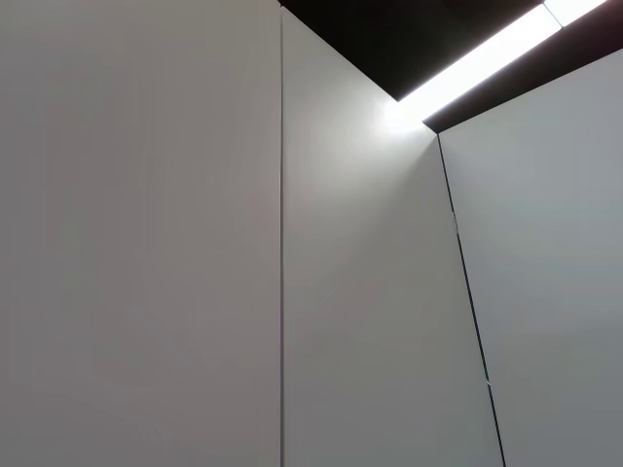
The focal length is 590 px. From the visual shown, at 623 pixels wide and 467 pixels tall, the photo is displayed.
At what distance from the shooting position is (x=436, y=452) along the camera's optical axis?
0.72 meters

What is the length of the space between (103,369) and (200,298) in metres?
0.11

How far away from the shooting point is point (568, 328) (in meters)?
0.84

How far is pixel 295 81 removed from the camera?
0.78 meters

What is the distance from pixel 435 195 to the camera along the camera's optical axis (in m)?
1.01

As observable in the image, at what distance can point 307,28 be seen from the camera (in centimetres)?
86.2

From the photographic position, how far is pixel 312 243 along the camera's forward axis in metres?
0.68

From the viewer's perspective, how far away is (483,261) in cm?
97.3

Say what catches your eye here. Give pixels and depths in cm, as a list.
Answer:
- bright ceiling light strip (487,58): 233.8 cm

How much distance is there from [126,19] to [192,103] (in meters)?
0.10

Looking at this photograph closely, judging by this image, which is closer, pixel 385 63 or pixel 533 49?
pixel 533 49

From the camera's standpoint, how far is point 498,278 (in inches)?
37.13

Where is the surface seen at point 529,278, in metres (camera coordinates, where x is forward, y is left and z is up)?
(0.904, -0.339, -0.065)

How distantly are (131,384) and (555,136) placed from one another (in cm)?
77.3

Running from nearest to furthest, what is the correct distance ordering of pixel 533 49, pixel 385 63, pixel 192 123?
pixel 192 123 → pixel 533 49 → pixel 385 63

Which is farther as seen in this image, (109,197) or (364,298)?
(364,298)

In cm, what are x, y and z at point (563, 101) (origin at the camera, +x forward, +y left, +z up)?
(94.9, -40.9, 21.4)

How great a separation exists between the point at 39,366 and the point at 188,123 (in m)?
0.28
